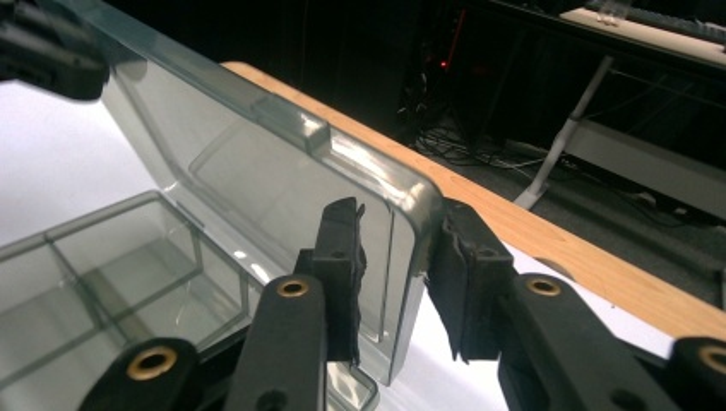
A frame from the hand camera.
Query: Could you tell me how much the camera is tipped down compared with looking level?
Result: Roughly 34°.
